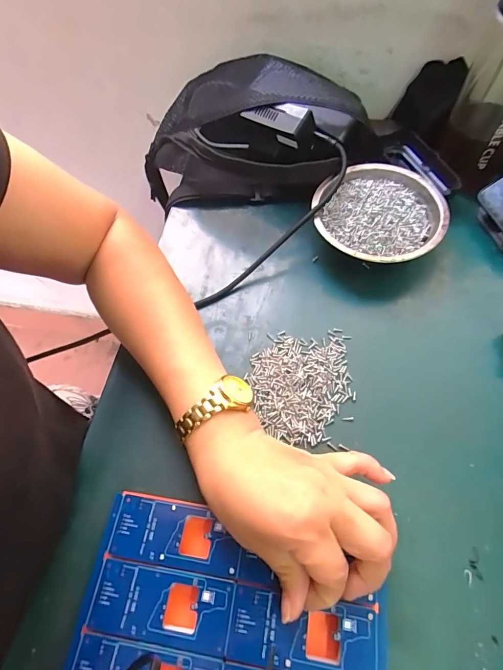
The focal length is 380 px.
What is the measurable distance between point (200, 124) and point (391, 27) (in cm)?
23.1

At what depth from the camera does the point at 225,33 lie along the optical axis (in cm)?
44.5

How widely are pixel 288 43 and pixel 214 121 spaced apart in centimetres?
11.4

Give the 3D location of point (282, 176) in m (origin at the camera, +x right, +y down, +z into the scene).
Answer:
(0.034, -0.173, 0.421)

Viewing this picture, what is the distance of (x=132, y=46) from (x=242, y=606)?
0.641 metres

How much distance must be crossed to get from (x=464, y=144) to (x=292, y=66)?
21.1 centimetres

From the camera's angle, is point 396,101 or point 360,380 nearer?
point 360,380

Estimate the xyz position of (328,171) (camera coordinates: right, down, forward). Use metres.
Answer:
(0.081, -0.172, 0.404)

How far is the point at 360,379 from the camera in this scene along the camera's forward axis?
33.1 centimetres

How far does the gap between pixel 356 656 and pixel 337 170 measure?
400mm

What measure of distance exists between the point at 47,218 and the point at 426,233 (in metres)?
0.327

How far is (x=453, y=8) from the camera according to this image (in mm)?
381

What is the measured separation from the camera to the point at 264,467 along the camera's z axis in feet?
0.759

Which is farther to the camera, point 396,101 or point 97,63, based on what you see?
point 97,63

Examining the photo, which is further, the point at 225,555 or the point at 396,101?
the point at 396,101

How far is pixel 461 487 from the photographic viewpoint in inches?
11.30

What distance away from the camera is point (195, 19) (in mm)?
449

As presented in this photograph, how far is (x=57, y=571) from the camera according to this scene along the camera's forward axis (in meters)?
0.272

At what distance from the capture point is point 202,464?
0.243 meters

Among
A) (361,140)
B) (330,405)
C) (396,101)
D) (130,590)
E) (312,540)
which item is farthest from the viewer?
(396,101)

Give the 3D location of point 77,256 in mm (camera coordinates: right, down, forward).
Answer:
(-132, -60, 292)

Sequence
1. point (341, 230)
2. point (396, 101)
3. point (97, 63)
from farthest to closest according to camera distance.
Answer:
point (97, 63)
point (396, 101)
point (341, 230)

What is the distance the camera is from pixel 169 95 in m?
0.552
